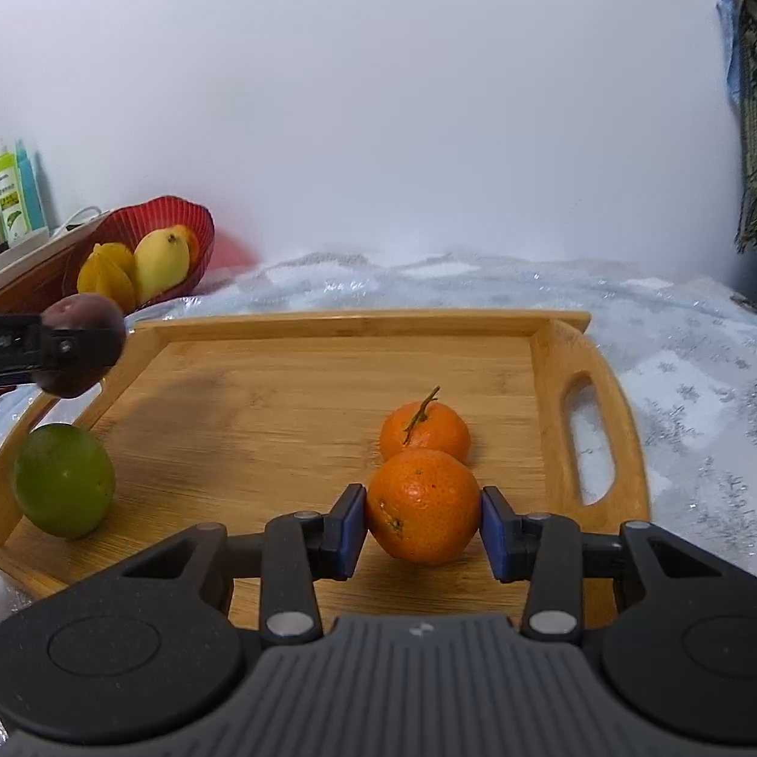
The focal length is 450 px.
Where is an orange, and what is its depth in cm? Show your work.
Pixel: (423, 503)
Edge pixels: (423, 448), (423, 562)
Apparent size = 562 - 448 = 114 px
Physical size ≈ 3.4 cm
Distance from the camera = focal length · physical size / apparent size = 450 · 3.4 / 114 = 13.4 cm
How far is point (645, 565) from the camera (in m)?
0.07
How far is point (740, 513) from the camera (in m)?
0.18
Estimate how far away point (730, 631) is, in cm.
4.7
